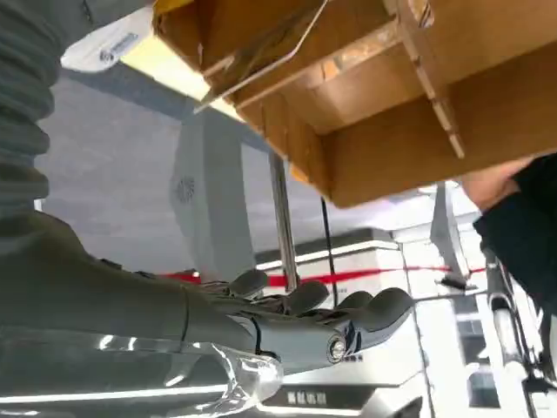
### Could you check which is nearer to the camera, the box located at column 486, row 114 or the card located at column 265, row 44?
The card.

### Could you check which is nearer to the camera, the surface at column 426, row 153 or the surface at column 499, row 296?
The surface at column 426, row 153.

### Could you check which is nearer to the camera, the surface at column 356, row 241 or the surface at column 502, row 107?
The surface at column 502, row 107.

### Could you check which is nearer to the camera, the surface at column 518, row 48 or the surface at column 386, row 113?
The surface at column 518, row 48.

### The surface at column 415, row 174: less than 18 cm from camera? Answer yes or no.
No.

